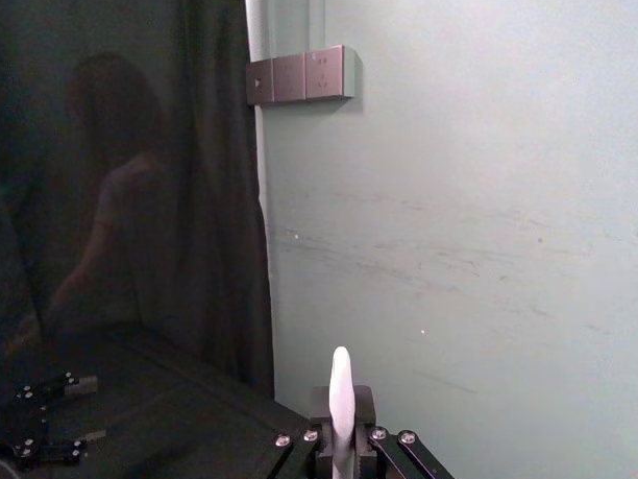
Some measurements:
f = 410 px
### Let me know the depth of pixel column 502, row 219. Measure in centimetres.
65.0 centimetres or so.

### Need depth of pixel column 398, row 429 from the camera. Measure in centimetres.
I'd say 85.9 centimetres.

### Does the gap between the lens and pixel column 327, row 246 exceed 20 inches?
yes

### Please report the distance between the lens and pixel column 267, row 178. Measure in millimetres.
Pixel column 267, row 178 sits about 954 millimetres away.

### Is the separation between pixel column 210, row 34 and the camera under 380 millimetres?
no

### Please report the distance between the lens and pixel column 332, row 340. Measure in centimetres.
Its depth is about 92.7 centimetres.

